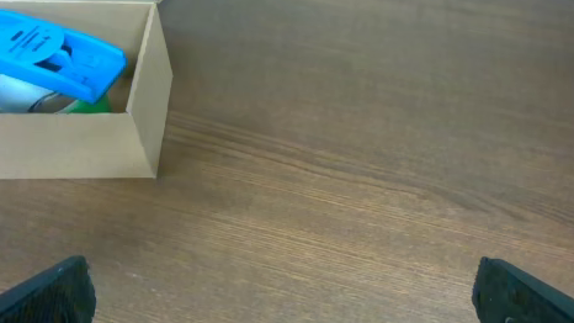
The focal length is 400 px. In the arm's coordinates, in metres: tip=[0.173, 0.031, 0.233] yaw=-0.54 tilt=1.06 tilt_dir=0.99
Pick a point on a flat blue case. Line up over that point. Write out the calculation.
Flat blue case: pixel (32, 49)
Going straight down, the gripper lands: below the picture
Error right in the picture ≈ -0.202 m
Error up in the picture ≈ 0.219 m
Picture right, in the arm's axes = (cos(yaw), sin(yaw)) = (cos(-0.54), sin(-0.54)) = (0.858, -0.514)
Picture up, in the arm's axes = (-sin(yaw), cos(yaw)) = (0.514, 0.858)
Move = error right * picture right + error up * picture up = -0.202 * (0.858, -0.514) + 0.219 * (0.514, 0.858) = (-0.061, 0.292) m
Goal = tip + move = (0.173, 0.031) + (-0.061, 0.292) = (0.112, 0.323) m
Distance to move = sqrt((-0.061)^2 + 0.292^2) = 0.298 m
Lined up already (within 0.02 m)? 0.298 >= 0.02, so no
